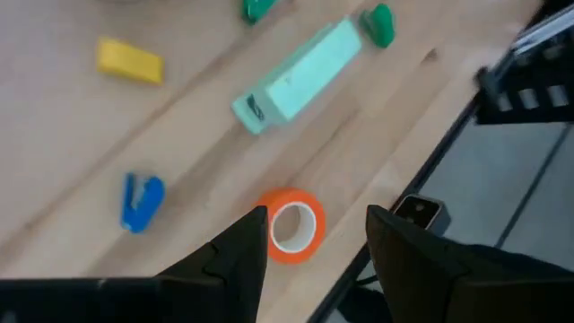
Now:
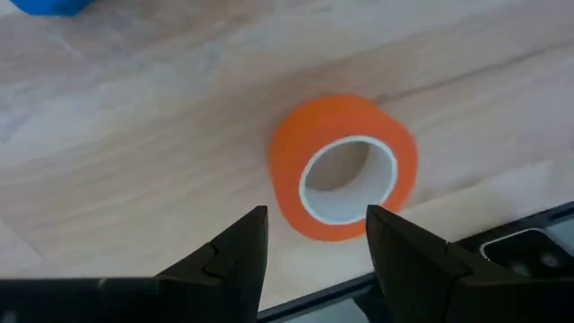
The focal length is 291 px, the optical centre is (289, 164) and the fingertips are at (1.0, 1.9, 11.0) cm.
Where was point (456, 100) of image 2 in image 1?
[322, 163]
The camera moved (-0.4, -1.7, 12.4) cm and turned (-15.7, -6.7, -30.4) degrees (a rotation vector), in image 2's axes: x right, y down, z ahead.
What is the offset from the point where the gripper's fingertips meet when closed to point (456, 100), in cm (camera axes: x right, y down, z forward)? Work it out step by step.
In image 1: (322, 163)
Lens distortion: small
Without the rotation = (322, 163) rotated by (15.7, 6.7, 30.4) degrees = (374, 111)
Shift in x = 374 - 456 = -82 px
Pixels from centre = 374 - 289 = 85 px
Depth = (focal length * move right - pixels from centre * move ahead) / shift = (291 * (-0.4) - 85 * 12.4) / (-82) = (-116.4 - 1054) / (-82) = -1170.4 / (-82) = 14.3 cm
Right of the camera = (x - centre x) * depth / focal length = (456 - 289) * 14.3 / 291 = 8.2 cm
Down from the camera = (y - centre y) * depth / focal length = (100 - 164) * 14.3 / 291 = -3.1 cm
From the fingertips = (right, down, depth) - fingertips = (8.2, -3.1, 14.3) - (1.0, 1.9, 11.0) = (7.2, -5.0, 3.3) cm
Would closing now pinch that exact spot? no
